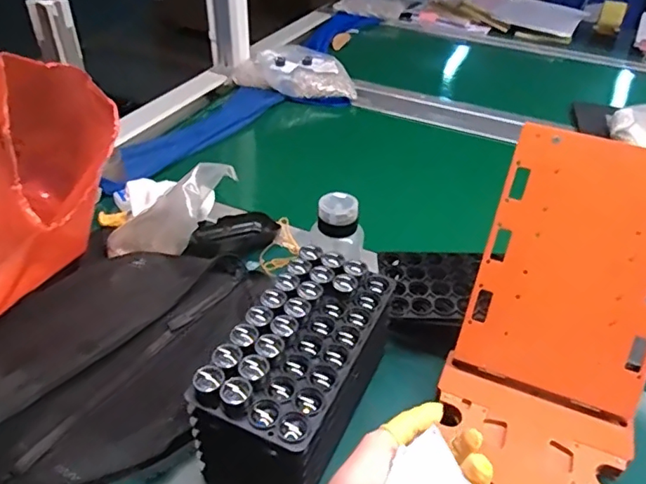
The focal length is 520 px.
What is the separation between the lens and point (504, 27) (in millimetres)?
1381

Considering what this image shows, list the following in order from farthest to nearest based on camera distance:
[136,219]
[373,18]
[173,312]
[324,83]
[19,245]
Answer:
1. [373,18]
2. [324,83]
3. [136,219]
4. [173,312]
5. [19,245]

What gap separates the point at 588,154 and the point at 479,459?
28.9 cm

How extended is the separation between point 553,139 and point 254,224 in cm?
38.0

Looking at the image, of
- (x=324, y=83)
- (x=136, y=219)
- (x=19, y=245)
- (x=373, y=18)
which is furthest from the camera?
(x=373, y=18)

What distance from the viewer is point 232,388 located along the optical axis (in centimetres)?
38.2

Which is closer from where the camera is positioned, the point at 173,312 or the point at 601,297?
the point at 601,297

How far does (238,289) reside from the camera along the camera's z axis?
1.879 feet

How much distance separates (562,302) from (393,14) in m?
1.17

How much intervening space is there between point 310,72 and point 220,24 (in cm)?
23.3

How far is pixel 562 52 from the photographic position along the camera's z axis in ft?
4.38

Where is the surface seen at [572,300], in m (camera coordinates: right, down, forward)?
(0.225, 0.053, 0.466)

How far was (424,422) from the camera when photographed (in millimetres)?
350

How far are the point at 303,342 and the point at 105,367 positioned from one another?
213 millimetres

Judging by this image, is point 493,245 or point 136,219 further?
point 136,219

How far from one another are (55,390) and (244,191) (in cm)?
68.8

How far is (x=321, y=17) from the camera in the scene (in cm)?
143.9

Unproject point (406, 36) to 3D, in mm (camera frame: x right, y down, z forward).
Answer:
(244, -595, 1512)

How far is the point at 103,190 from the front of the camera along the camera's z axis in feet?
2.41

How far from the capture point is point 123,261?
580 millimetres

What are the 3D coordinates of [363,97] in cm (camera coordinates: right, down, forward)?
(8.1, -28.9, 104.2)

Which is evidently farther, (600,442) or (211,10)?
(211,10)

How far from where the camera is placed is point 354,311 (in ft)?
1.52
